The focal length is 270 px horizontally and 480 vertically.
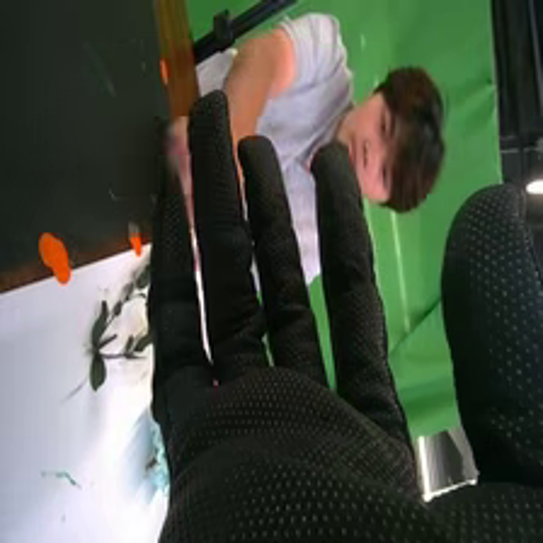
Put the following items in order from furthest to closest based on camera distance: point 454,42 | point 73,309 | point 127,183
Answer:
point 454,42 → point 127,183 → point 73,309

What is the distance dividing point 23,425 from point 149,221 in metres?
0.162

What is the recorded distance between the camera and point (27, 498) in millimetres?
149

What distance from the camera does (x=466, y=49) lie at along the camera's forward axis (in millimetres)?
1446

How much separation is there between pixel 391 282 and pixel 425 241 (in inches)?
9.06

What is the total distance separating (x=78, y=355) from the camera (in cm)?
18.9

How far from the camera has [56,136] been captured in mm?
194

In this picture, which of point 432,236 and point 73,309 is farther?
point 432,236

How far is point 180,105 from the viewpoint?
406 millimetres

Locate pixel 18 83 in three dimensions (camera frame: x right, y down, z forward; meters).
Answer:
(-0.162, -0.066, 0.173)

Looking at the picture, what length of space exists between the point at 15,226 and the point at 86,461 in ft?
0.309

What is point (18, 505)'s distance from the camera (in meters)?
0.145

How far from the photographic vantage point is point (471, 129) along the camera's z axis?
1494 mm

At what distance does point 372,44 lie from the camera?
1349 mm

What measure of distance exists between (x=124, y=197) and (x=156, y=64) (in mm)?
142

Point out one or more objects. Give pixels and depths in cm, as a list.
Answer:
- leafy sprig [98, 369]: 20.3 cm

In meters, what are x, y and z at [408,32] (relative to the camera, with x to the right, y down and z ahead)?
(0.715, -0.710, 1.447)

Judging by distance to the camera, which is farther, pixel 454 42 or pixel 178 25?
pixel 454 42
